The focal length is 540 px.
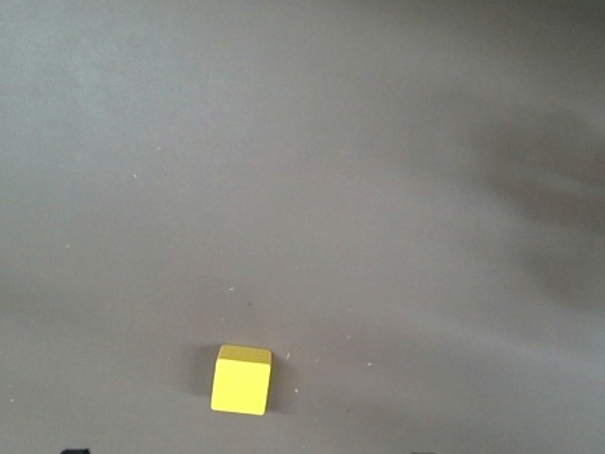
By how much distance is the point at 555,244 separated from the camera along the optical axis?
0.530 metres

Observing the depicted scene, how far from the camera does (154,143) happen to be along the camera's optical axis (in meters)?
0.519

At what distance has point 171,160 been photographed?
0.520 meters

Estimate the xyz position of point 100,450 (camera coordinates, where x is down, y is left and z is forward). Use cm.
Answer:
(23.0, 20.9, 53.6)

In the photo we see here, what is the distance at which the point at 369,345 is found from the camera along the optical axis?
53.3 centimetres

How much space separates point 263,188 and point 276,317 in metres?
0.126

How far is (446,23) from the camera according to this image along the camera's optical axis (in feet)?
1.697

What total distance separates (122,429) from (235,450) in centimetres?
11.8

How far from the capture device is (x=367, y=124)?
521mm

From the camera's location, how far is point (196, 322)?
0.530 meters

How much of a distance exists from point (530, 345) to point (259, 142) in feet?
1.093

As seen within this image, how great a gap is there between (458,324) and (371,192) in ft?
0.513

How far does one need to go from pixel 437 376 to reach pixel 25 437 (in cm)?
42.6

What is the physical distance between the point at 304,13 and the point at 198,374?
36.1 centimetres

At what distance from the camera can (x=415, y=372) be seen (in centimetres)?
53.6

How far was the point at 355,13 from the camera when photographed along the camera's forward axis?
20.29 inches

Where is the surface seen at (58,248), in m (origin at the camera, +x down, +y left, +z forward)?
(0.021, 0.239, 0.523)

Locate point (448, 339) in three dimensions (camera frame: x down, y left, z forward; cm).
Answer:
(11.2, -14.5, 53.4)
